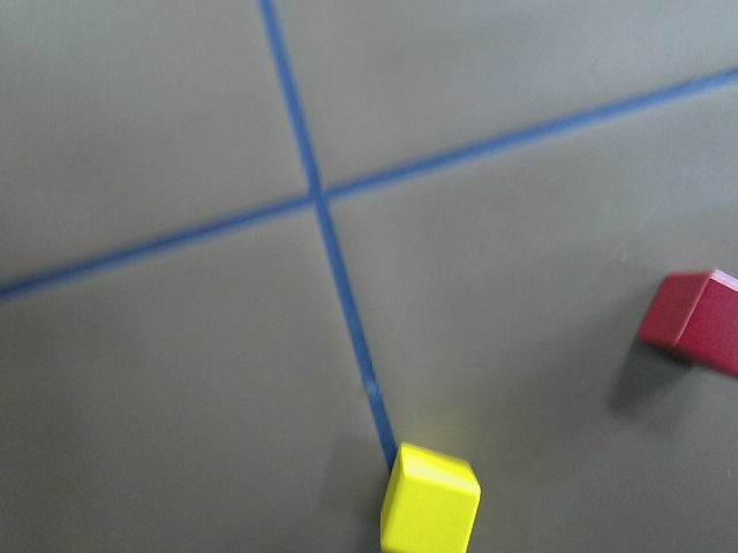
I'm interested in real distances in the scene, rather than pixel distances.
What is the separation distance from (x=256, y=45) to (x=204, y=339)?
206 millimetres

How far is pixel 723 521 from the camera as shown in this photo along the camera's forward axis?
1.176ft

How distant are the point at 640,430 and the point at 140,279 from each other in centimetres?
35.6

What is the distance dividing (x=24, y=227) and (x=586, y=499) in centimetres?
42.8

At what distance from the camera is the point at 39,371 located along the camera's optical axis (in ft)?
1.216

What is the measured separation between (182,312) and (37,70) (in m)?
0.199

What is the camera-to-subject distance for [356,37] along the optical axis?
370mm

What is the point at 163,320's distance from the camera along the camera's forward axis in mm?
370

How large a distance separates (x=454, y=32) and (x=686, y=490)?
348 mm

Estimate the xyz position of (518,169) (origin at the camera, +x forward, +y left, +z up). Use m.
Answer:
(0.366, -0.102, 0.075)

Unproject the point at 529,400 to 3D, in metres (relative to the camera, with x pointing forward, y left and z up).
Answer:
(0.363, -0.108, -0.082)

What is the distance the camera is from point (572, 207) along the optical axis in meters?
0.365

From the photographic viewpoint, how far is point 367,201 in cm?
36.8

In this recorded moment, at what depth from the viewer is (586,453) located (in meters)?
0.362

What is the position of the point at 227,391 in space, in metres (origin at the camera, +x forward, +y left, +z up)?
(0.368, 0.097, -0.076)

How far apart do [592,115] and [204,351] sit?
1.019 feet

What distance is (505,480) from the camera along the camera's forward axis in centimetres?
36.2

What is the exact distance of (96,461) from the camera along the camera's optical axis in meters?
0.368
